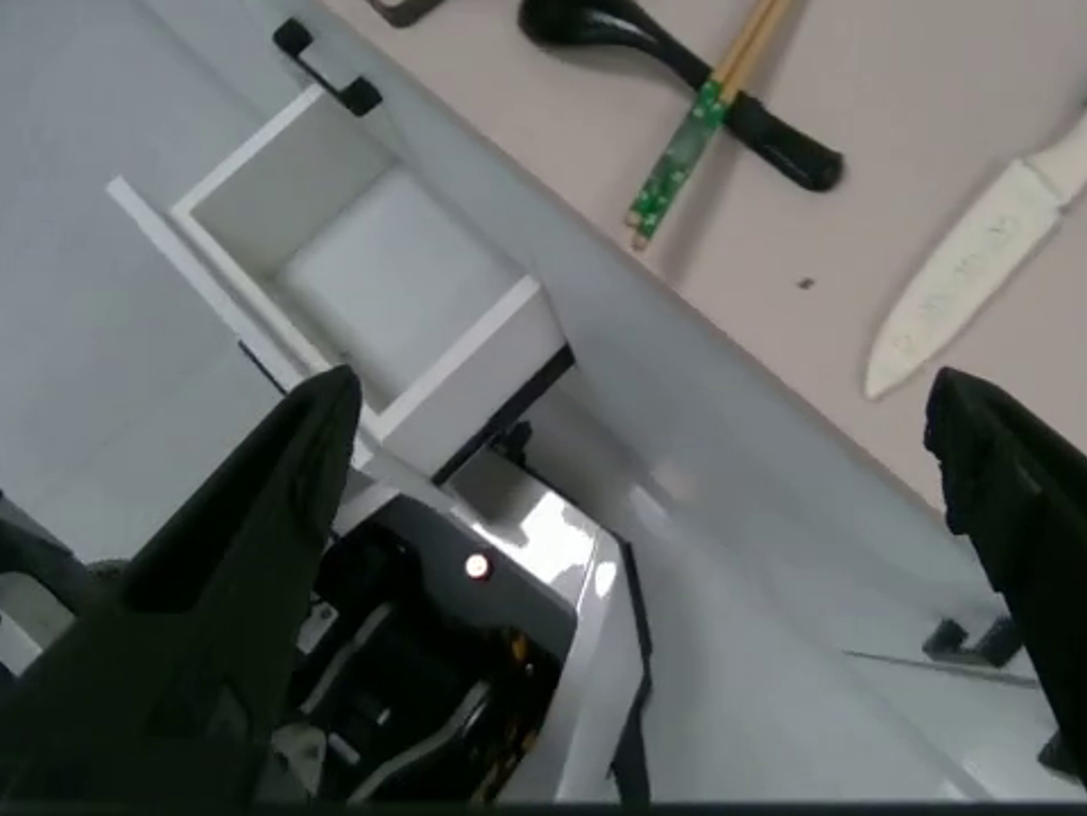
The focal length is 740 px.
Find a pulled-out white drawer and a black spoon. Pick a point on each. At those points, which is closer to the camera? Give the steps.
Pulled-out white drawer: pixel (315, 241), depth ≈ 78.4 cm
Black spoon: pixel (637, 32), depth ≈ 28.6 cm
Depths: 28.6 < 78.4
Closer to the camera: black spoon
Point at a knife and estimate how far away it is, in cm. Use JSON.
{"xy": [1015, 214], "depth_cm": 26.4}
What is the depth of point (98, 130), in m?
1.29
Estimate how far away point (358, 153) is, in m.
0.76
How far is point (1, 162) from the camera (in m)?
1.34
